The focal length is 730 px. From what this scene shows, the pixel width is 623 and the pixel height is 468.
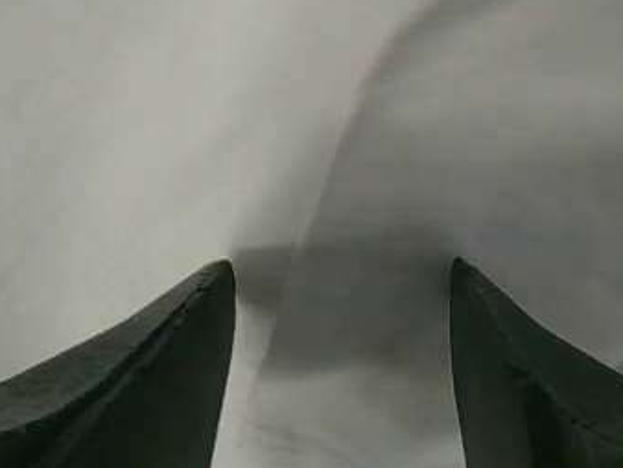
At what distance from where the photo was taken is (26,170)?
189 millimetres

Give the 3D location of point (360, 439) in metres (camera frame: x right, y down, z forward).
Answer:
(0.011, 0.045, 0.160)

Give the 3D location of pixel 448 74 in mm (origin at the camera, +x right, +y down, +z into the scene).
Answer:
(26, -30, 135)

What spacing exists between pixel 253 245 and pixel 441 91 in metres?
0.053

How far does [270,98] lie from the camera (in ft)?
0.490

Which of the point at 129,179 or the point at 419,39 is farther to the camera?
the point at 129,179

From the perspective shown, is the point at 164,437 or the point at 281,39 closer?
the point at 164,437

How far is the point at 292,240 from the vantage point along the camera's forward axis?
0.154 metres

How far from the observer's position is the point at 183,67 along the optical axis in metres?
0.163

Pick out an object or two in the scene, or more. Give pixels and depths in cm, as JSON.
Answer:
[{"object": "cream shirt", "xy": [129, 32], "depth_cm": 16.8}]

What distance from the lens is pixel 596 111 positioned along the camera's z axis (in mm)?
131

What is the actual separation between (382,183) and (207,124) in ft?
0.141

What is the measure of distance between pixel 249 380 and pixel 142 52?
3.09 inches

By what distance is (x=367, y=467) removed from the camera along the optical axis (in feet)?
0.528

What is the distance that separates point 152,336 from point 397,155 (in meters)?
0.060

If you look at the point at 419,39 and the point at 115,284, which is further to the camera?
the point at 115,284

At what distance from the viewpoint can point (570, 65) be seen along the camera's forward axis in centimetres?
13.0

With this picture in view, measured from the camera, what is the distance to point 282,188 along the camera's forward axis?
5.99 inches
